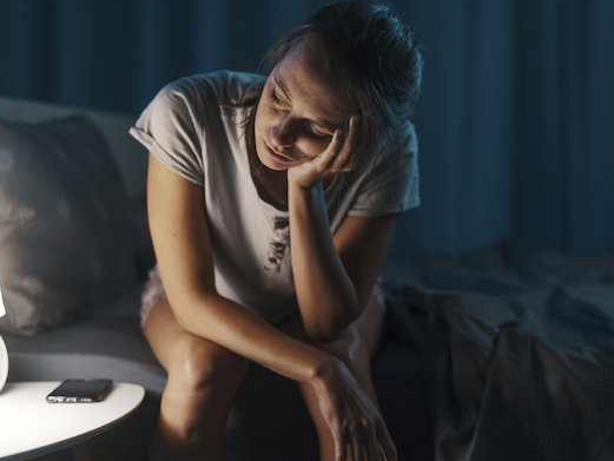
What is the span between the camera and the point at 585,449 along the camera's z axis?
1.31 meters

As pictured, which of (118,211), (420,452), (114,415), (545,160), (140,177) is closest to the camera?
(114,415)

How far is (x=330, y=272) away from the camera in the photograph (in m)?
1.28

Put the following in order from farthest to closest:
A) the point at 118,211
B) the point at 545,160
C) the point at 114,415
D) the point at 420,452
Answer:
the point at 545,160, the point at 118,211, the point at 420,452, the point at 114,415

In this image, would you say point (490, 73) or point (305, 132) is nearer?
point (305, 132)

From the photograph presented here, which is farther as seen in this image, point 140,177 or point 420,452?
point 140,177

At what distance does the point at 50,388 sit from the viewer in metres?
1.29

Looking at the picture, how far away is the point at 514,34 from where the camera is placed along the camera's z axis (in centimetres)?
347

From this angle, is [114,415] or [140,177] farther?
[140,177]

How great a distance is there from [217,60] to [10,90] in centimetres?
95

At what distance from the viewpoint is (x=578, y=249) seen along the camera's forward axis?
347 centimetres

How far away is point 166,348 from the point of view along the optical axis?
51.9 inches

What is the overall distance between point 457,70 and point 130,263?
1936 mm

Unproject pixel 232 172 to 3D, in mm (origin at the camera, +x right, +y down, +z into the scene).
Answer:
(-122, -95, 1371)

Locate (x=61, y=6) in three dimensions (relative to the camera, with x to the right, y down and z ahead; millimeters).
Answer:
(-997, -911, 3399)

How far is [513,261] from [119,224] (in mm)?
1176

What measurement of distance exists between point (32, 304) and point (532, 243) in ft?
8.05

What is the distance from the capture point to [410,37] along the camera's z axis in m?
1.18

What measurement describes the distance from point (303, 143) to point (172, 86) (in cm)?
31

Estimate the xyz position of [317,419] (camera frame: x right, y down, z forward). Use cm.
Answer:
(2, 28, 123)

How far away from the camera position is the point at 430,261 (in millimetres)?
2491

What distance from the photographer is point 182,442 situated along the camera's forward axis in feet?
3.91

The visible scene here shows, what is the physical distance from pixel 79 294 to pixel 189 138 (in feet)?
1.64
